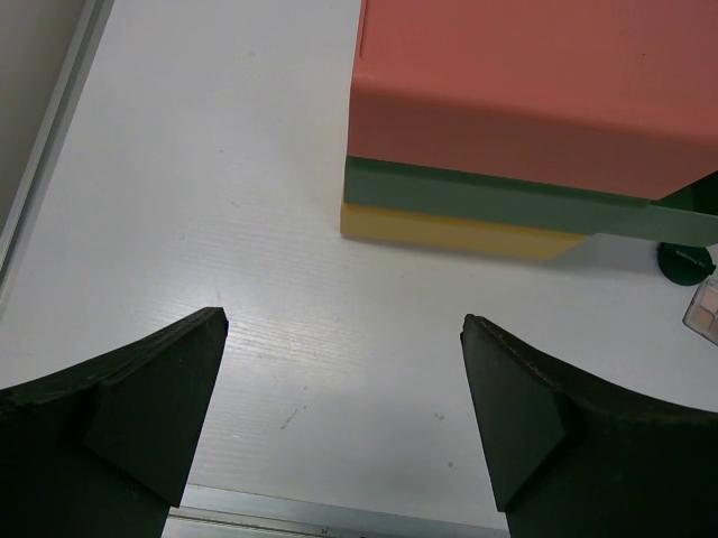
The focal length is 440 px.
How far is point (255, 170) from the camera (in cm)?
42.3
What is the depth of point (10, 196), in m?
0.420
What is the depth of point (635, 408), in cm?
7.0
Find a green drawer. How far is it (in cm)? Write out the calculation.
Location: (375, 184)
Endpoints: (345, 179), (627, 217)
Span in pixels = sqrt((627 - 345)^2 + (217 - 179)^2) = 285 px
Real span ≈ 19.6 cm
Depth = focal length * real span / span in pixels = 440 * 19.6 / 285 = 30.3 cm
